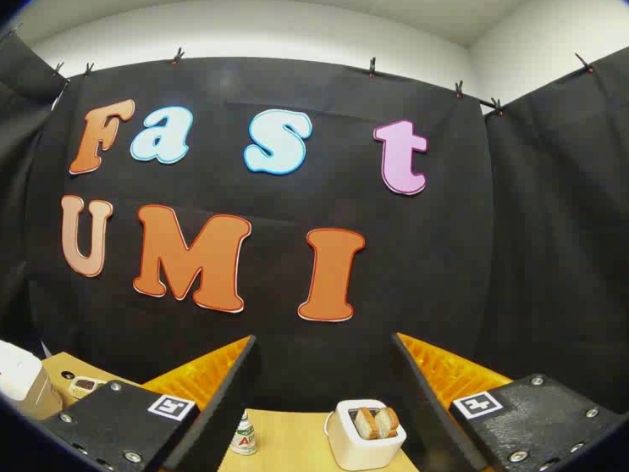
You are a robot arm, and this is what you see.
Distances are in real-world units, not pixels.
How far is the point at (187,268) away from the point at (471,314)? 90.3 cm.
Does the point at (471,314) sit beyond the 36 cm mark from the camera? Yep.
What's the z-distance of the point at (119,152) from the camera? 70.3 cm.
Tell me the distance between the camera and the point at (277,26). 131.0 cm.
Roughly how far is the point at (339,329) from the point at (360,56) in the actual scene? 179.3 cm.
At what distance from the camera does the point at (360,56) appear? 141.2 cm.
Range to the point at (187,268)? 70.4 cm.
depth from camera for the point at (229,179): 73.3 cm.
